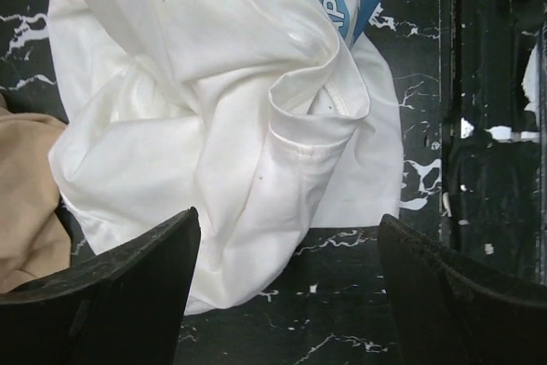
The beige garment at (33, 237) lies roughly twenty centimetres from the fingertips.
